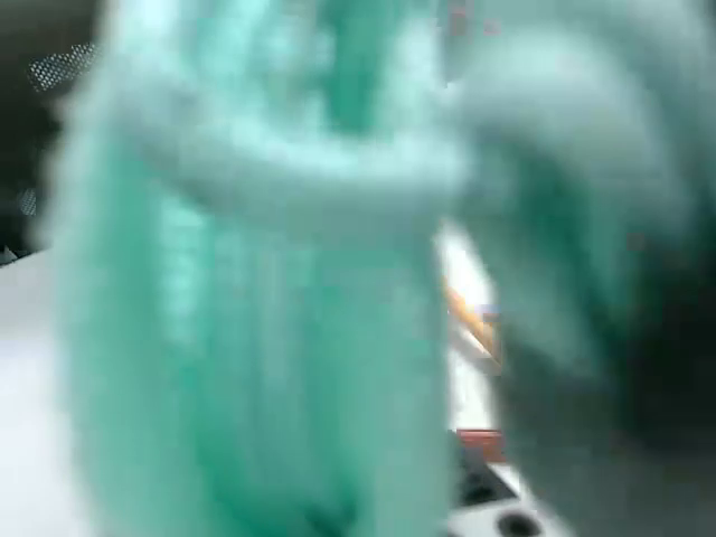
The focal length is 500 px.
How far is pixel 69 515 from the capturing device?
0.26 metres

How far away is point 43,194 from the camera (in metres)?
0.50

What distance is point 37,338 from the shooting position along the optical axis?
354 millimetres

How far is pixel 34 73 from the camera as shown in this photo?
382 mm

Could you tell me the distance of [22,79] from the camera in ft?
1.26

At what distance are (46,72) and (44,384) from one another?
23.6cm

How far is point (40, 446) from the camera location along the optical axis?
290 millimetres

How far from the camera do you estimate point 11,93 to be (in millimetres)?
390

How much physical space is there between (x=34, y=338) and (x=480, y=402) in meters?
0.30

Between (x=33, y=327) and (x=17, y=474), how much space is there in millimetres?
119

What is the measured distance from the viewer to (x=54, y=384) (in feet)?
1.06

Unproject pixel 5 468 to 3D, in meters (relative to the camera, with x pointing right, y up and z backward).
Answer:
(-0.198, -0.112, -0.283)

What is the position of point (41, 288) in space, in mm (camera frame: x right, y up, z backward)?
(-242, -14, -390)

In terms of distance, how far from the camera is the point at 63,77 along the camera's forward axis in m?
0.40

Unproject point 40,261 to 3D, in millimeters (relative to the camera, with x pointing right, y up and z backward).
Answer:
(-257, 7, -412)
